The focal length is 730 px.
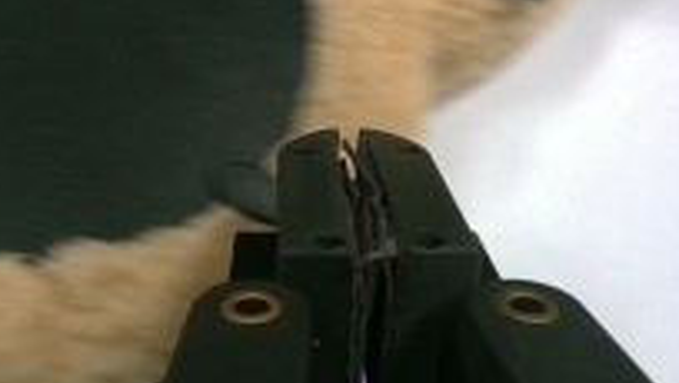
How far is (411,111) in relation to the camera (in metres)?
0.131

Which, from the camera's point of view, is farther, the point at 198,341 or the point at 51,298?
the point at 51,298

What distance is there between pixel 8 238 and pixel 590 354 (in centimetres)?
8.6

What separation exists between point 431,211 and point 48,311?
5.7 centimetres

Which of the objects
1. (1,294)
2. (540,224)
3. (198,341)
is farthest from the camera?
(540,224)

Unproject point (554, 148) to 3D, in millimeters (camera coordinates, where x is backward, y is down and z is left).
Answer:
(-157, -9, -45)

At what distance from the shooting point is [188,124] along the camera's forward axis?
0.415 feet

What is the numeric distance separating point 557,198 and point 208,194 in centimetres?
7.4

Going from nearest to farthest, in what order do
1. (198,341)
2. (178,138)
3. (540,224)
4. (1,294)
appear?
(198,341)
(1,294)
(178,138)
(540,224)

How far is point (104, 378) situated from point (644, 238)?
4.18 inches

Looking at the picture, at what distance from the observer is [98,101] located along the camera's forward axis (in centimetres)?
12.9

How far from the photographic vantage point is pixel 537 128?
16.0 centimetres

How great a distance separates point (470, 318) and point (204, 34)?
0.298 ft

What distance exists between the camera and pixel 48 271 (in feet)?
0.348

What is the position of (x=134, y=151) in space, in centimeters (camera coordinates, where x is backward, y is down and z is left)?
(-12.2, -0.7, 3.5)

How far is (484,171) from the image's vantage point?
0.153m

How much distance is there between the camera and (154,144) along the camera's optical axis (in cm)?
12.3

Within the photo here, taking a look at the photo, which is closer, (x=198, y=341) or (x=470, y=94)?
(x=198, y=341)

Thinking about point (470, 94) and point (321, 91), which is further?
point (470, 94)

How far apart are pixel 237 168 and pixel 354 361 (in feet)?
0.158

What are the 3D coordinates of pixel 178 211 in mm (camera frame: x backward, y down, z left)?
(-115, 3, 26)

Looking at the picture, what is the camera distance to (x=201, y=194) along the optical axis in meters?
0.117

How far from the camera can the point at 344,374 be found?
80 mm
